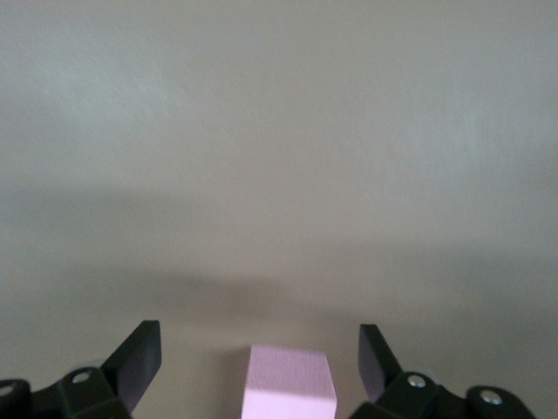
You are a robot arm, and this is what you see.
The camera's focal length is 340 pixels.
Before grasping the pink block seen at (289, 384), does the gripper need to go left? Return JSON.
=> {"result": false}
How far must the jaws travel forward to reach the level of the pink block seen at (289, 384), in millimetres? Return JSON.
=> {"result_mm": 53}
